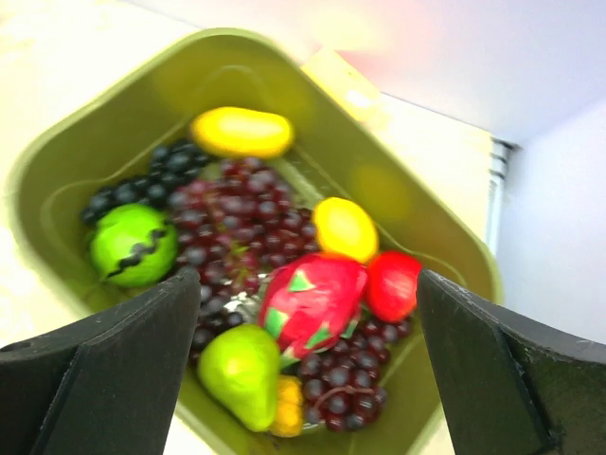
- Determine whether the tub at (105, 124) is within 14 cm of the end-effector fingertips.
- No
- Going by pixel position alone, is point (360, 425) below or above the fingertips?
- Below
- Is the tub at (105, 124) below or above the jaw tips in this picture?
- Above
